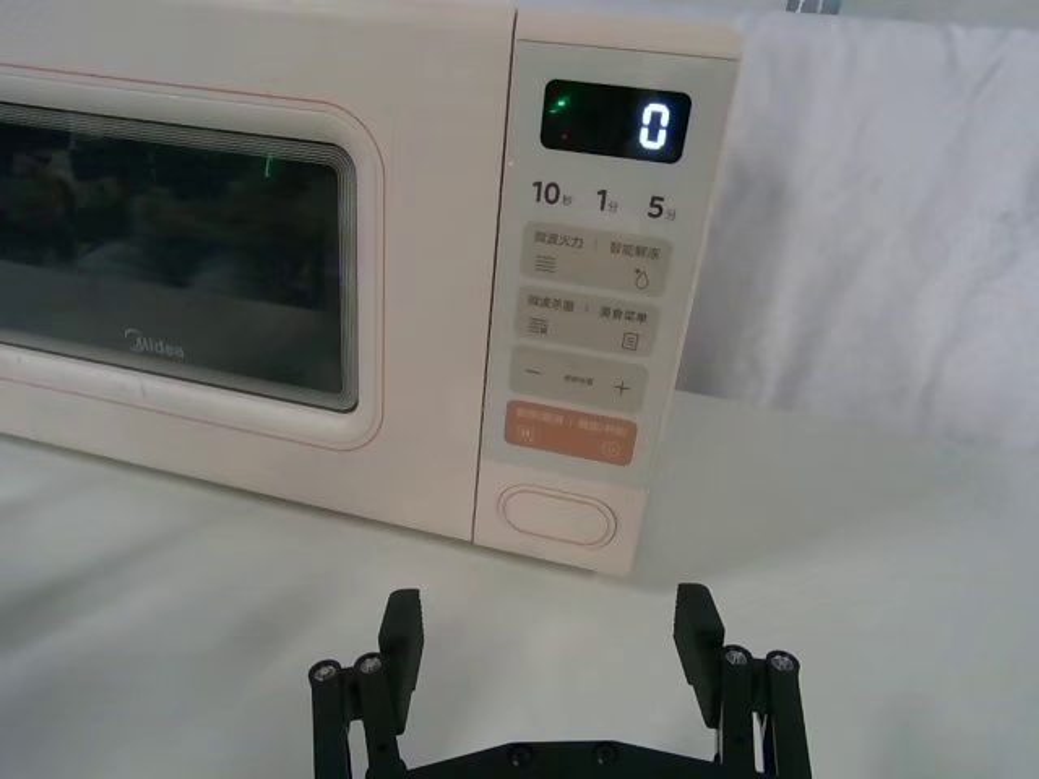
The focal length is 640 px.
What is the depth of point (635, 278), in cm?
25.4
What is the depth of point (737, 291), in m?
0.594
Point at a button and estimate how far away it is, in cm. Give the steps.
Location: (543, 512)
Edge pixels: (499, 504), (616, 527)
Size in the image = sqrt((616 - 499)^2 + (527 - 504)^2) = 119 px
True size: about 5.7 cm
Depth = focal length * true size / size in the image = 640 * 5.7 / 119 = 30.7 cm
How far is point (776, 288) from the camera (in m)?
0.583
